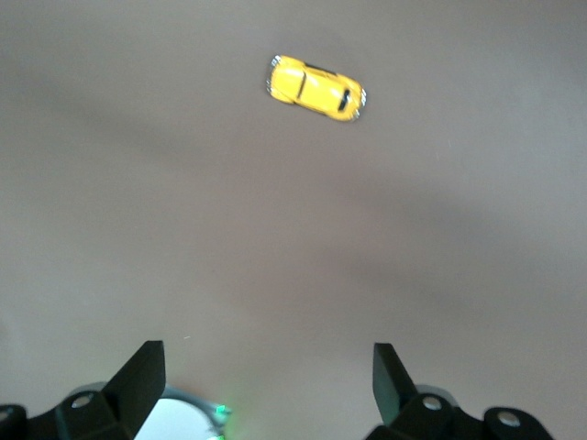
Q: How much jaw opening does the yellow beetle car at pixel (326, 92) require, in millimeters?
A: About 47 millimeters
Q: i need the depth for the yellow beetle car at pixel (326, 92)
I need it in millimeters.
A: About 390 millimeters
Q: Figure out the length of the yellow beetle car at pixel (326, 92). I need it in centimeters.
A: About 11.3 centimeters
